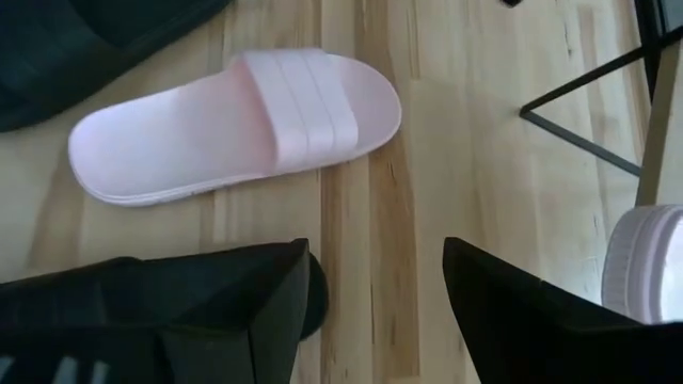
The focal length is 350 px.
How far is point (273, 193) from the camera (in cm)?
28.3
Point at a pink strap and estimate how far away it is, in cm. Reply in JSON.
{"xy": [295, 75], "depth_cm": 26.0}
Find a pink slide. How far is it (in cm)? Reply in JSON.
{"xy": [295, 111], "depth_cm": 25.1}
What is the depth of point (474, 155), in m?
0.34
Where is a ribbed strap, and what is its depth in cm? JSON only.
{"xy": [58, 59], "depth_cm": 22.9}
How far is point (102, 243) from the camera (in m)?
0.25
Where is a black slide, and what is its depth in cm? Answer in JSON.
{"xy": [75, 42], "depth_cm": 22.8}
